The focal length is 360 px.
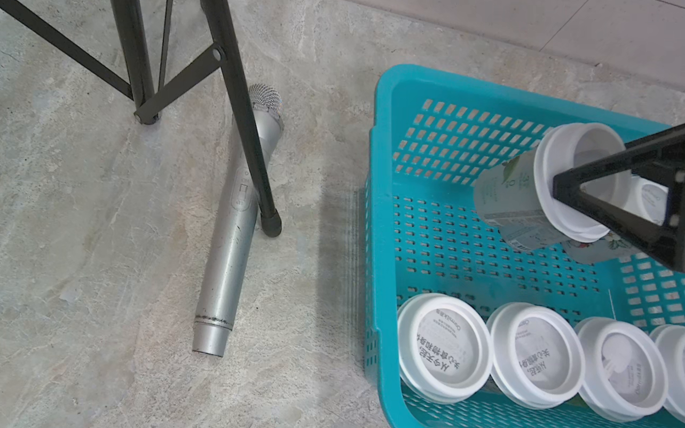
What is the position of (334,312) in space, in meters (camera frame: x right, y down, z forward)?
(-0.009, 0.084, 0.317)

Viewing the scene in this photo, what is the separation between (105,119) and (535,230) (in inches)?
15.44

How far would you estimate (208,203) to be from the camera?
0.314 meters

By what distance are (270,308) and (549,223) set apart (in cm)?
22.9

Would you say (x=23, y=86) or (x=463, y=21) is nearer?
(x=23, y=86)

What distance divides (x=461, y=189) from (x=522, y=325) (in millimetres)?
155

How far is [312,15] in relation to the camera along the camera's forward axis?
1.473 ft

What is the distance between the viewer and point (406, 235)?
0.372 meters

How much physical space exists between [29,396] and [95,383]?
4.4 cm

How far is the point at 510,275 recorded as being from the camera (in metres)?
0.396

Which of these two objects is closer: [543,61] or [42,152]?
[42,152]

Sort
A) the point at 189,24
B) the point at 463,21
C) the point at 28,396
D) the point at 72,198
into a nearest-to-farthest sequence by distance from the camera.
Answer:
1. the point at 28,396
2. the point at 72,198
3. the point at 189,24
4. the point at 463,21

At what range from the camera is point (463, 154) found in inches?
14.62

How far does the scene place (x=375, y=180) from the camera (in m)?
0.257

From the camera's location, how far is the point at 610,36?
57.5 cm

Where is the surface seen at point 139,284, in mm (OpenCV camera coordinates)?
(-167, 54, 266)

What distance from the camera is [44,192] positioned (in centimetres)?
26.6

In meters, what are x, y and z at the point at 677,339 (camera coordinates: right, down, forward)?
(0.254, 0.094, 0.325)

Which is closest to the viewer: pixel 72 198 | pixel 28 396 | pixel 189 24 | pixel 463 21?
pixel 28 396

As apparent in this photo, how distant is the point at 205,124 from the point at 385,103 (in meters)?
0.176

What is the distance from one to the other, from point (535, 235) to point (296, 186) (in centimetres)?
21.4

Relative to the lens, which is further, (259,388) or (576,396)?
(576,396)

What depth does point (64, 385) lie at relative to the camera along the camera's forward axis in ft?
0.722
